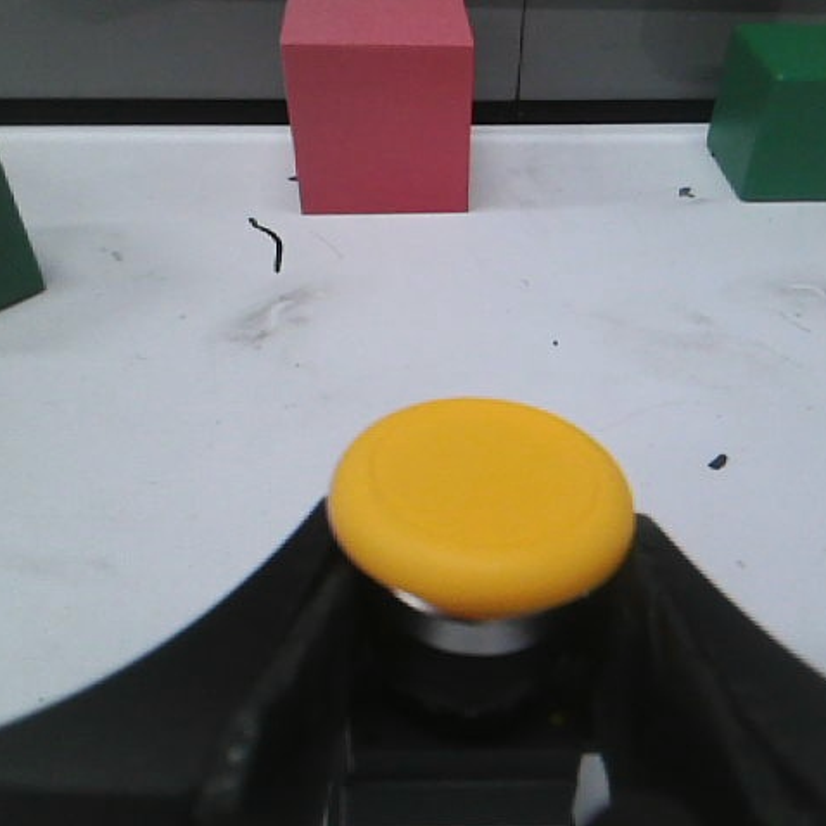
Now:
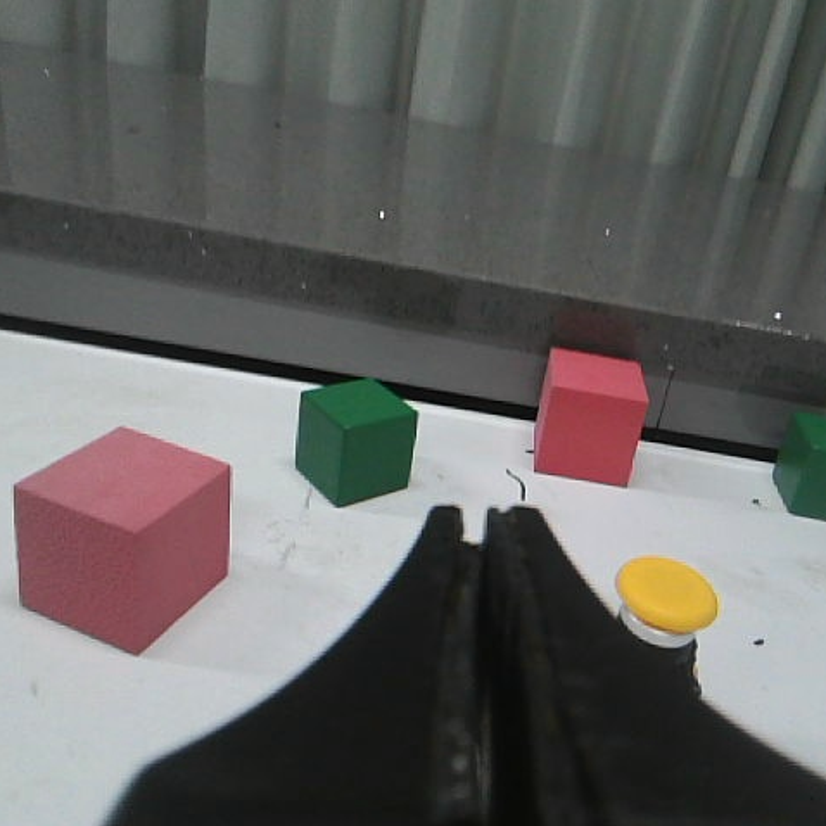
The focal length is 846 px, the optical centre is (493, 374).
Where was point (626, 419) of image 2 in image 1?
[441, 86]
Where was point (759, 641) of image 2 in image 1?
[719, 461]
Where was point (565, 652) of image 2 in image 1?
on the gripper
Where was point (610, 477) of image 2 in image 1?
[437, 199]
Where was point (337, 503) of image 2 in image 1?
out of view
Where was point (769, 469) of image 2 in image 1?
[702, 133]
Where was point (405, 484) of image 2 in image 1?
[40, 285]
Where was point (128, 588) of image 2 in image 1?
out of view
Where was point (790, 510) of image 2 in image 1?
[742, 195]
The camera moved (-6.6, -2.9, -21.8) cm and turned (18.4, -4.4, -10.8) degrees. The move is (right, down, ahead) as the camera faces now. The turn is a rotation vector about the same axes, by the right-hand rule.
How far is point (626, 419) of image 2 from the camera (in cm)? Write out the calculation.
Same point in image 1: (441, 86)
Lens distortion: small
Corrected for the turn = (441, 86) rotated by (-18.4, 4.4, 10.8) degrees = (534, 368)
Disparity in x = 534 - 626 = -92 px
Pixels from centre = 534 - 493 = 41 px
Depth = (focal length * move right - pixels from centre * move ahead) / disparity = (846 * (-6.6) - 41 * (-21.8)) / (-92) = (-5583.6 - (-893.8)) / (-92) = -4689.8 / (-92) = 51.0 cm
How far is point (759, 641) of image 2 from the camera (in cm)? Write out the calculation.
Same point in image 1: (719, 461)
Lens distortion: small
Corrected for the turn = (719, 461) rotated by (-18.4, 4.4, 10.8) degrees = (766, 815)
Disparity in y = 815 - 641 = 174 px
Pixels from centre = 815 - 374 = 441 px
Depth = (focal length * move down - pixels from centre * move ahead) / disparity = (846 * (-2.9) - 441 * (-21.8)) / 174 = (-2453.4 - (-9613.8)) / 174 = 7160.4 / 174 = 41.2 cm
